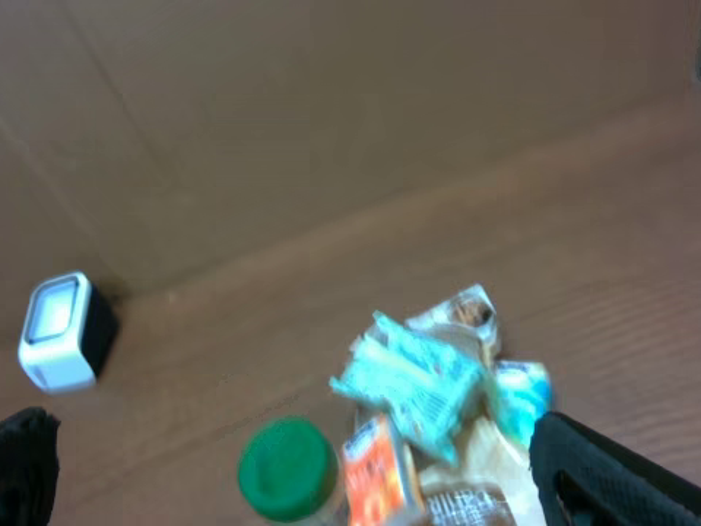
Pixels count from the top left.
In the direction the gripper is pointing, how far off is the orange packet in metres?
0.155
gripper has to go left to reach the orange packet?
no
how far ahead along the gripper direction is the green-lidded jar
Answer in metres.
0.140
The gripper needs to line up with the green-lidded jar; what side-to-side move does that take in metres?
0.010 left
